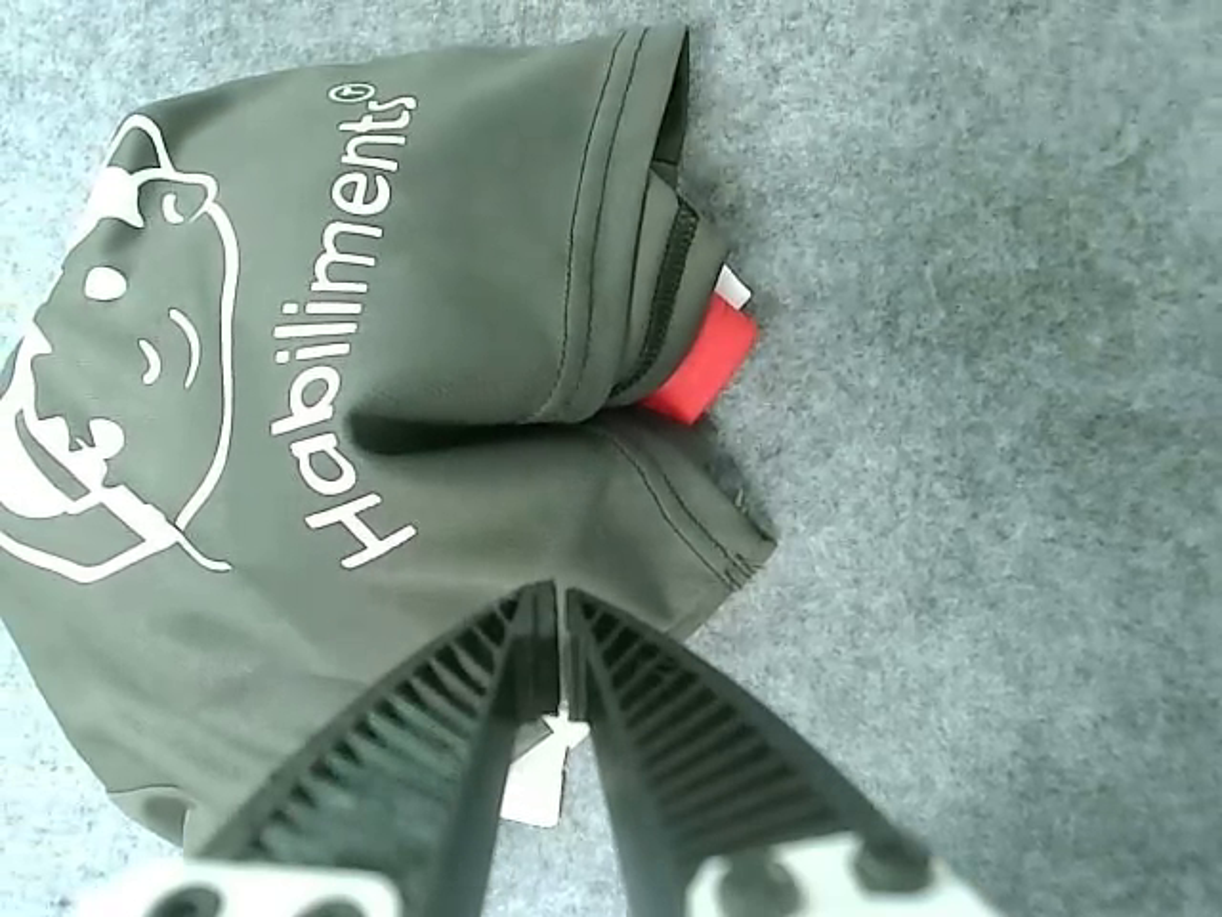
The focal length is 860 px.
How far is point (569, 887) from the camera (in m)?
0.28
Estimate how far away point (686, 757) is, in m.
0.10
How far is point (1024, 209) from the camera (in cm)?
25.5
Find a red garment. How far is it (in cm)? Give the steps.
Location: (701, 365)
Opposite edges: (671, 418), (747, 291)
Size in pixels = sqrt((747 - 671)^2 + (418 - 291)^2) = 148 px
Real size ≈ 4.6 cm
Distance from the camera = focal length * real size / size in pixels = 860 * 4.6 / 148 = 26.7 cm
